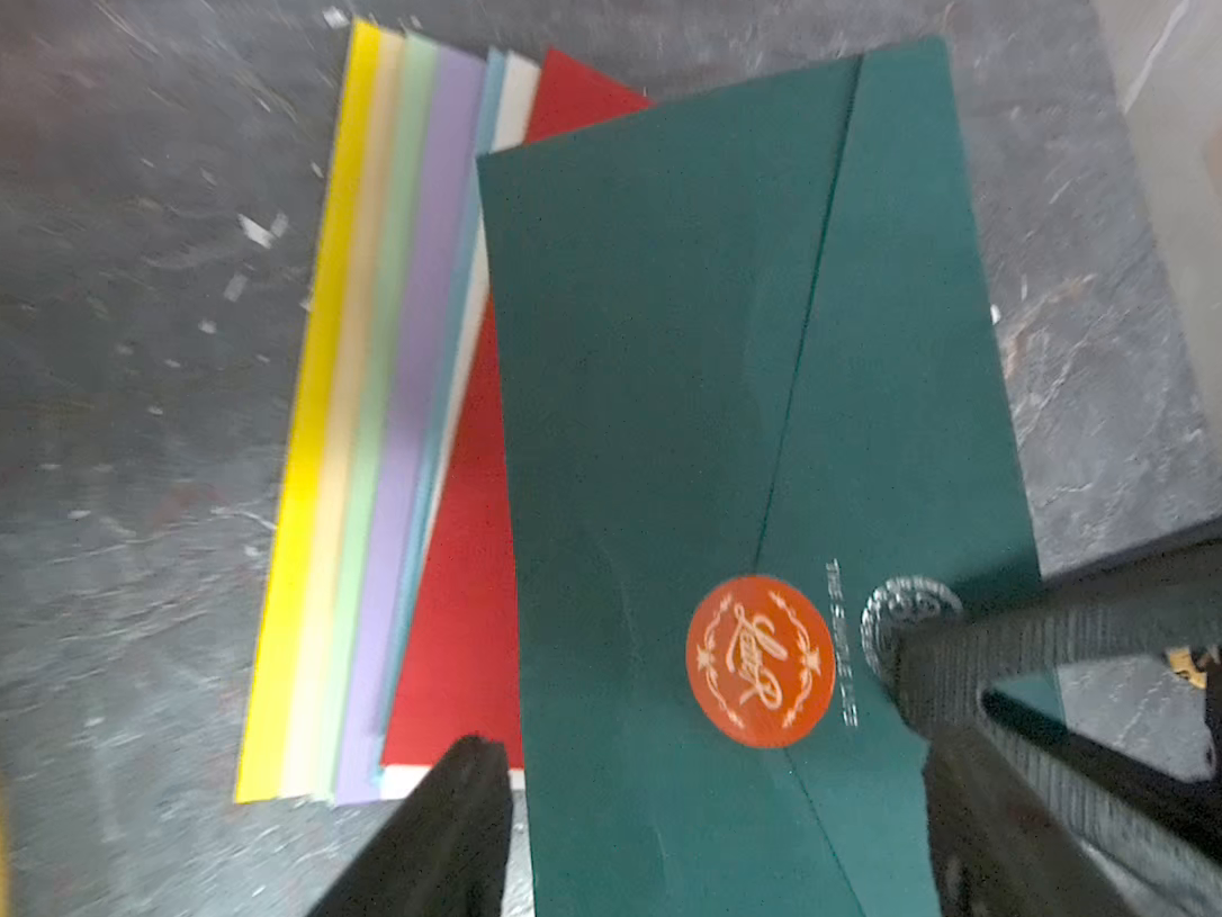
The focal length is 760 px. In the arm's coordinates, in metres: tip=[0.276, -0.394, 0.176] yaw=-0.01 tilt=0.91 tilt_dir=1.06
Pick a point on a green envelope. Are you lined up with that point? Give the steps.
Green envelope: at (693, 410)
Going straight down, the gripper lands at: (558, 721)
Error right in the image ≈ 0.015 m
Error up in the image ≈ 0.053 m
Image right, in the arm's axes = (cos(yaw), sin(yaw)) = (cos(-0.01), sin(-0.01)) = (1.000, -0.010)
Image up, in the arm's axes = (-sin(yaw), cos(yaw)) = (0.010, 1.000)
Move = error right * image right + error up * image up = 0.015 * (1.000, -0.010) + 0.053 * (0.010, 1.000) = (0.016, 0.053) m
New position = tip + move = (0.276, -0.394) + (0.016, 0.053) = (0.292, -0.341) m
Length of the move = sqrt(0.016^2 + 0.053^2) = 0.055 m
Lined up (within 0.02 m)? 0.055 >= 0.02, so no
